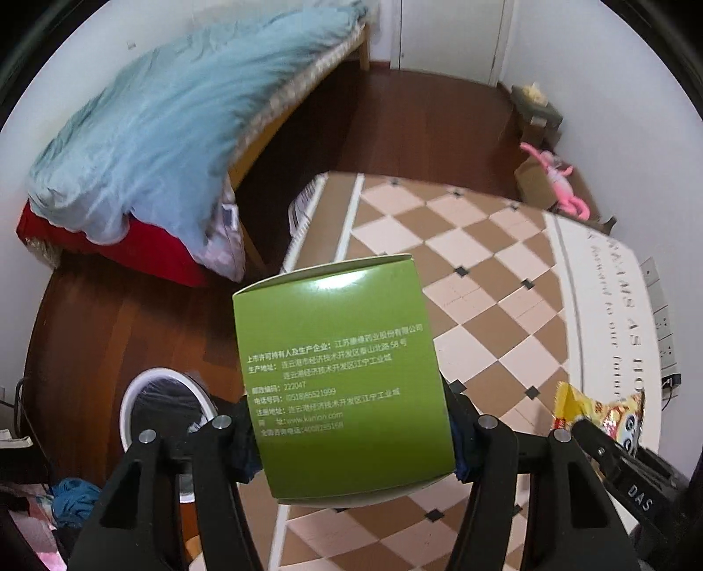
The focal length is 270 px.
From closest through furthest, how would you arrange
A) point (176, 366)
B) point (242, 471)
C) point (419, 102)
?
point (242, 471)
point (176, 366)
point (419, 102)

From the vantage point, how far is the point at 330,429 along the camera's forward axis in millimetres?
70

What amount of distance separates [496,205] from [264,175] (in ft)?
3.128

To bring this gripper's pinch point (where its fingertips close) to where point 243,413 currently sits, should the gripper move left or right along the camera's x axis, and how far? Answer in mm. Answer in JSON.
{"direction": "left", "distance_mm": 37}

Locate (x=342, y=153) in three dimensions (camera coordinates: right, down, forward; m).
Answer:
(-0.047, -0.621, 1.031)

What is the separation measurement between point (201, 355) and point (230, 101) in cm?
65.1

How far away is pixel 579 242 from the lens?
0.926 feet

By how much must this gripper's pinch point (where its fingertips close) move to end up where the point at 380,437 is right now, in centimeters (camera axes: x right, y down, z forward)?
(0.8, 0.5, -6.1)

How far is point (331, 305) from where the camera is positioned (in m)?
0.076

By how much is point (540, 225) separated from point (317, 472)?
1.254 feet

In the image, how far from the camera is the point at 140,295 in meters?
0.769

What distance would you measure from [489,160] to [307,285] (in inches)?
52.08

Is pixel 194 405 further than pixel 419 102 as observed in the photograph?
No

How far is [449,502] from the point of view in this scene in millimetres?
172

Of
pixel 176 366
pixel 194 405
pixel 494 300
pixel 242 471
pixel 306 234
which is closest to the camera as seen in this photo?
pixel 242 471

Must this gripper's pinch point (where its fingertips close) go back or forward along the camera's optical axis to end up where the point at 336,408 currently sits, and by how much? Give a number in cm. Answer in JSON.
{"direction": "back", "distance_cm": 6.0}

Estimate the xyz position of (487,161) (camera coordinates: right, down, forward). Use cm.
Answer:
(61.9, -63.7, 102.3)

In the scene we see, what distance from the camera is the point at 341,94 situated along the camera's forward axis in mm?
1351

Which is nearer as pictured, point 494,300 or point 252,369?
point 252,369

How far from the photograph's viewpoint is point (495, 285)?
25.8 cm

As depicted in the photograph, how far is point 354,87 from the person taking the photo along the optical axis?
4.638ft

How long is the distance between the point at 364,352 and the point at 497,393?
20.2 cm

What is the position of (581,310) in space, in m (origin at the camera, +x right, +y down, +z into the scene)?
(0.275, 0.014, 0.240)

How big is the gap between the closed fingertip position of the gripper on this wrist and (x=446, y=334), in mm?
139

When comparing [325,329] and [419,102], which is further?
[419,102]

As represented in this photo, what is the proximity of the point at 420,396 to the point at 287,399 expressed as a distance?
0.037m

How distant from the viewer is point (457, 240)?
0.284 meters
